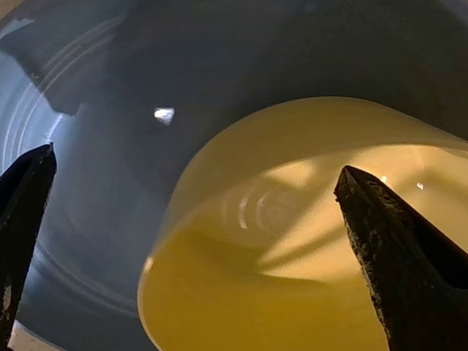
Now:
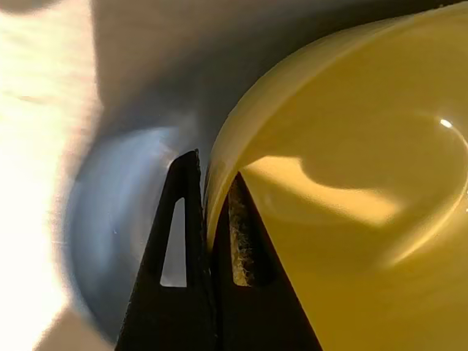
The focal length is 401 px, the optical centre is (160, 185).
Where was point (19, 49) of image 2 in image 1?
out of view
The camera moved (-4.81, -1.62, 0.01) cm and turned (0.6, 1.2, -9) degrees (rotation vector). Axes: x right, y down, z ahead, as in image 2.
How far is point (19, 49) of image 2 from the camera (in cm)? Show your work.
In image 1: out of view, so can't triangulate
Estimated depth ≈ 13.9 cm
